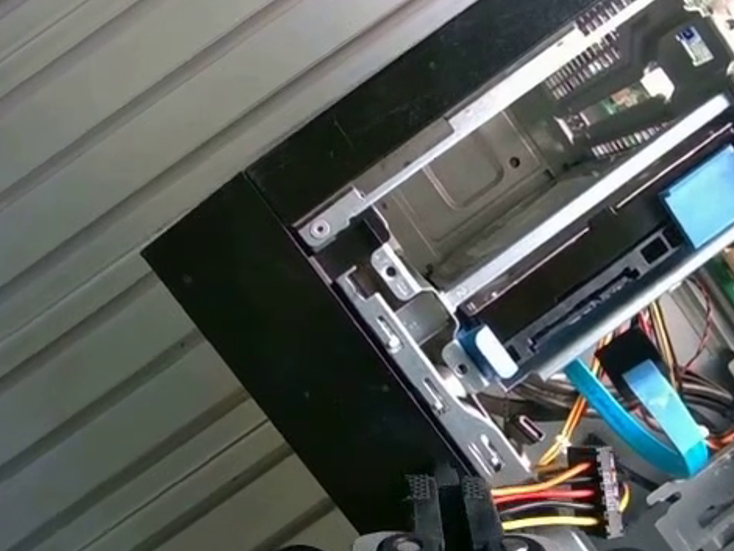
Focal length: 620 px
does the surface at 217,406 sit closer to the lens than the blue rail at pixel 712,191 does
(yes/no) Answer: No.
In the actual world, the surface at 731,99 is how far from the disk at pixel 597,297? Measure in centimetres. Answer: The distance is about 7.3cm.
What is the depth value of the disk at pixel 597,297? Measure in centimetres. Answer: About 18.8cm.
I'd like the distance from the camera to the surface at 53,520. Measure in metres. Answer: The depth is 0.363m.
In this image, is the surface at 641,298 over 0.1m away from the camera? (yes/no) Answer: Yes.
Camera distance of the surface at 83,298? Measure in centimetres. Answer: Estimated at 35.2cm.
